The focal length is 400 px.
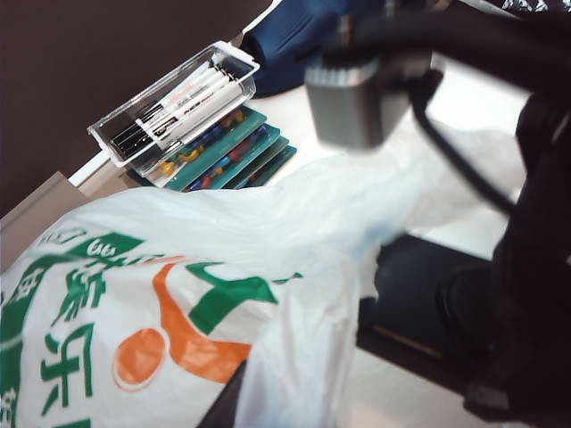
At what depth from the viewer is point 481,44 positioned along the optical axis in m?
0.102

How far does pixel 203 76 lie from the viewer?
450mm

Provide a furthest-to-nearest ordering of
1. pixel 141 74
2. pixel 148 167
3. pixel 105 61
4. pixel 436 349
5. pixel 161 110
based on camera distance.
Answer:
pixel 141 74 → pixel 105 61 → pixel 161 110 → pixel 148 167 → pixel 436 349

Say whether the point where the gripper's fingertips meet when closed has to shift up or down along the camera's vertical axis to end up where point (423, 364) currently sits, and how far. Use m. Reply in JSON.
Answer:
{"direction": "down", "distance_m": 0.020}

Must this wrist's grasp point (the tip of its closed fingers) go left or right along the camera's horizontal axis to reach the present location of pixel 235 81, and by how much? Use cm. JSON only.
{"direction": "left", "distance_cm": 5.2}

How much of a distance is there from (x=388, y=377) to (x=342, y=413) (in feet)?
0.127

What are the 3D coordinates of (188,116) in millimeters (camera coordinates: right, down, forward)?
(-106, -100, 412)

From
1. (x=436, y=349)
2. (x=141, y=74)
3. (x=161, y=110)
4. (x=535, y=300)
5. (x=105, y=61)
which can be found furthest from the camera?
(x=141, y=74)

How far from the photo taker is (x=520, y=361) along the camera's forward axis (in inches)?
4.81

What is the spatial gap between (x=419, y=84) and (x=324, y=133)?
1.27 inches

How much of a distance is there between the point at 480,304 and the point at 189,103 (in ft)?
1.172

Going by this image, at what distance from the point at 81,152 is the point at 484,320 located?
19.17 inches

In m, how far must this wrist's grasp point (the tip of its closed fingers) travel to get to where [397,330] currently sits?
0.086

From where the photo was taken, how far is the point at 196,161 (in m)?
0.409

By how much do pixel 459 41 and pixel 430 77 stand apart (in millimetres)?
20

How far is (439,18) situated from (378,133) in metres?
0.033

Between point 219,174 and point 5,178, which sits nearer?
point 219,174

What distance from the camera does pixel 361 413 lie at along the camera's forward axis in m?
0.265

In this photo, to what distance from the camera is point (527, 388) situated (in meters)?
0.124

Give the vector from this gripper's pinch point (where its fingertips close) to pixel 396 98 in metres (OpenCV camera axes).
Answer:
(0.039, -0.072, 0.023)

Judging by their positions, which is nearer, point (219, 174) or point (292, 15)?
point (219, 174)

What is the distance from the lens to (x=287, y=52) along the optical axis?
49.0 centimetres

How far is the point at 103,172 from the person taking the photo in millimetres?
518

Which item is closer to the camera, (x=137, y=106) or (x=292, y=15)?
(x=137, y=106)

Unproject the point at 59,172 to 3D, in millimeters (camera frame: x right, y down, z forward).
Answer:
(-261, -48, 455)

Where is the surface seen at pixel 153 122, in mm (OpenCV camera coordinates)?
(-146, -97, 425)

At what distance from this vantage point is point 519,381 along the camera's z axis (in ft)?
0.410
